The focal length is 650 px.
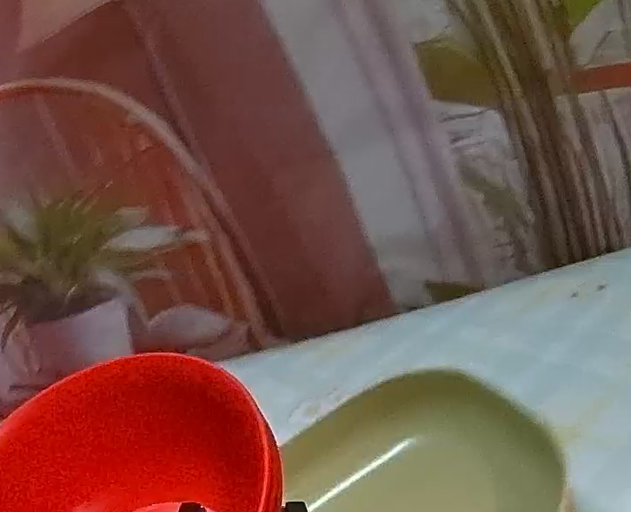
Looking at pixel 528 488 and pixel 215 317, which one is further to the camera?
pixel 215 317

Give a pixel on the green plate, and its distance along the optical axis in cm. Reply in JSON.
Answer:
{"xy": [447, 479], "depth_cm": 29.2}

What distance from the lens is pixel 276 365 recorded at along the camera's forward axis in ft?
1.680

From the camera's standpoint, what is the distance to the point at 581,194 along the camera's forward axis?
50.9cm

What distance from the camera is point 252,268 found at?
0.614 meters

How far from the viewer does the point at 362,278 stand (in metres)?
0.594

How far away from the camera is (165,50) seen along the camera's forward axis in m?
0.537

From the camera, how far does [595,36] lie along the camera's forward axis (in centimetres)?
45.5

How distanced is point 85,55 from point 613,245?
1.609ft

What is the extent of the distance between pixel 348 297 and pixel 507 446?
1.117 ft

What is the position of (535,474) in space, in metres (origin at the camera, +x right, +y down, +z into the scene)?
(0.094, 0.088, 0.250)

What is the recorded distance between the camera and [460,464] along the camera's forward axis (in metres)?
0.294

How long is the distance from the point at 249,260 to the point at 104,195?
156 mm

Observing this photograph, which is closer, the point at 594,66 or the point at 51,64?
the point at 594,66

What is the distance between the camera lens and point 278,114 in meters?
0.545

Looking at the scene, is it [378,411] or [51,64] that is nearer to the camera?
[378,411]

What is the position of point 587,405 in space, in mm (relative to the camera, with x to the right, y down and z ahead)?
(143, 72, 310)

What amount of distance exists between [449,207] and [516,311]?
14.0 cm
